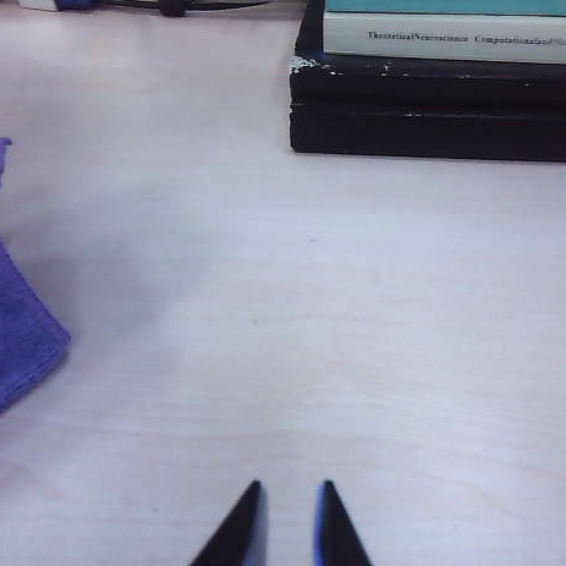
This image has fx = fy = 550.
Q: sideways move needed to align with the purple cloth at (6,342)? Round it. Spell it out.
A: Five inches left
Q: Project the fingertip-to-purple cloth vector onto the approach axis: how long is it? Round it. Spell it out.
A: Four inches
